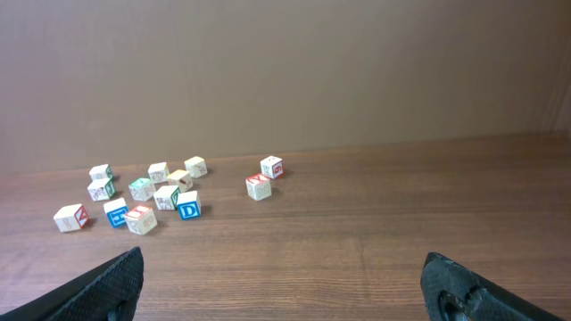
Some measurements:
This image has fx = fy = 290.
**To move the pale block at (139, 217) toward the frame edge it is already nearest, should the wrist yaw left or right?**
Right.

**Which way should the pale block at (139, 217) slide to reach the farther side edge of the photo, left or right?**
Right.

